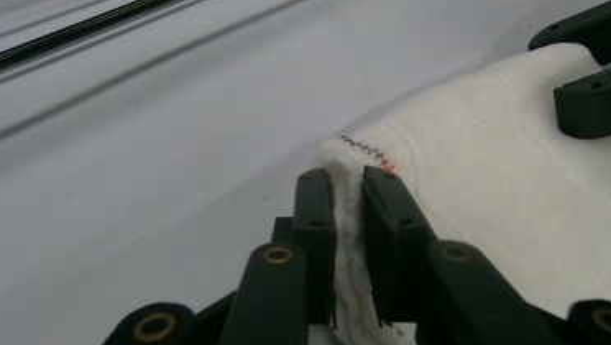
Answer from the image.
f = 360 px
- What's the distance from my viewpoint to the spot at (493, 337) (mm)? Number only.
= 48
- What's the distance from my viewpoint to the cloth @ (486, 186) (mm)? Number only.
= 100
- What's the distance from my viewpoint to the spot at (434, 94) (mm)? Number only.
= 115
- What's the distance from my viewpoint to the spot at (477, 128) (mm)? Number only.
= 108
